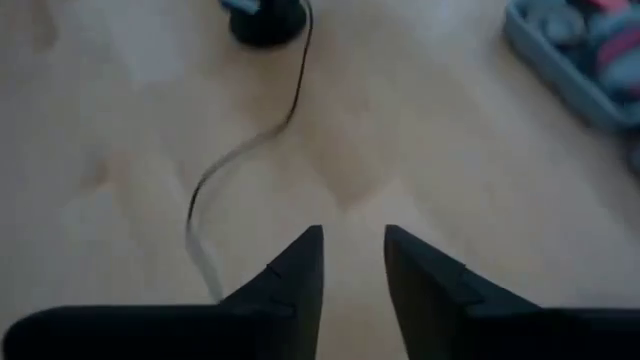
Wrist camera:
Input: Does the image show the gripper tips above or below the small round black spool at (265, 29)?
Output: Below
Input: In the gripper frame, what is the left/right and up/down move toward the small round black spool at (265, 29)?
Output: Left: 5.8 cm, up: 7.9 cm
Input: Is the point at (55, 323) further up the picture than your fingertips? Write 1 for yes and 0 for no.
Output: 0
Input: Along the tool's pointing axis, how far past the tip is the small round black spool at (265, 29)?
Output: Approximately 19.6 cm
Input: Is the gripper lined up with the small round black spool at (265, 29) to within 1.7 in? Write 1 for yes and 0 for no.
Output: 0
